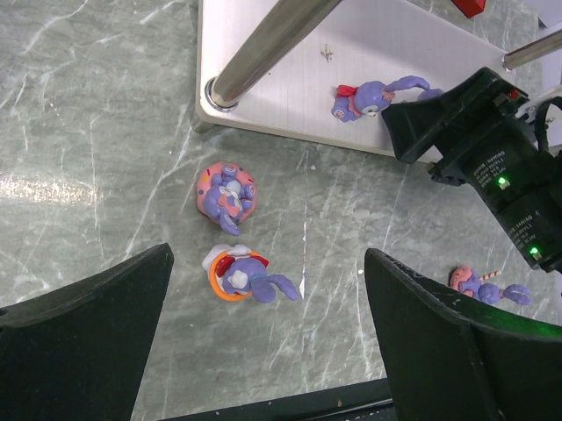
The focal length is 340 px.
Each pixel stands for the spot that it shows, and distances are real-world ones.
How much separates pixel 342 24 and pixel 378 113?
10.3 centimetres

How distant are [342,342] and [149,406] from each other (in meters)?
0.22

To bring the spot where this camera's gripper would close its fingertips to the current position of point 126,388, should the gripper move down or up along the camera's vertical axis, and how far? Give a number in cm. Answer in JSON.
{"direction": "down", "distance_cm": 3.9}

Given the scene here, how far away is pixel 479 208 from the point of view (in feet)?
1.86

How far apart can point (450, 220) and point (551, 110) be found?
243 millimetres

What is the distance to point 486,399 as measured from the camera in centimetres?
6.3

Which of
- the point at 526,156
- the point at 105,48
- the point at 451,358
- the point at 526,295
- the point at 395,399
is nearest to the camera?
the point at 451,358

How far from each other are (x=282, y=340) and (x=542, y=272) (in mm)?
579

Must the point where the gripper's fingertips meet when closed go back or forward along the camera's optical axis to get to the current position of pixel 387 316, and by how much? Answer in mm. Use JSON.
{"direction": "back", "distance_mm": 35}

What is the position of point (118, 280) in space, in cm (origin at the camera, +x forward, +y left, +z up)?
(10.3, 4.9, -2.0)

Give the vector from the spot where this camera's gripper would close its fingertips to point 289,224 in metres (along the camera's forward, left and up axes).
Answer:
(0.237, -0.017, 0.004)

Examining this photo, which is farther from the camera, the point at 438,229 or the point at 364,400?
the point at 438,229

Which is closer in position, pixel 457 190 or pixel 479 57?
pixel 479 57

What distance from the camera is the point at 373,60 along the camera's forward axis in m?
0.38

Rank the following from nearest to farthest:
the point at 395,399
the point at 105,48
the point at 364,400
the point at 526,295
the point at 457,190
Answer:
the point at 395,399 < the point at 105,48 < the point at 364,400 < the point at 526,295 < the point at 457,190

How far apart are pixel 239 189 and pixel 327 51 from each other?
0.17 metres

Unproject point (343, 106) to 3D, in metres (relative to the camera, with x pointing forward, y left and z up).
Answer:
(0.342, -0.064, 0.106)

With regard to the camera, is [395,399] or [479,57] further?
[479,57]

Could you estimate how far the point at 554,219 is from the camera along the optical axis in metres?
0.25

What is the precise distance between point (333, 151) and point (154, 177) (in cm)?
21.6

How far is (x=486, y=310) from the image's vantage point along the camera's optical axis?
80mm

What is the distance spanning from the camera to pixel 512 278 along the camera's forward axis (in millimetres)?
599

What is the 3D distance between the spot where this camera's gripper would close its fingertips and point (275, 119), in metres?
0.19

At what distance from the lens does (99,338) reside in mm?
93

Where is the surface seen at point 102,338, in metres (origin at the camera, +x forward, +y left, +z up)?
(0.094, 0.049, -0.035)

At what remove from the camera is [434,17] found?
1.461 ft

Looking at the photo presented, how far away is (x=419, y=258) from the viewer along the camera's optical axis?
0.48 meters
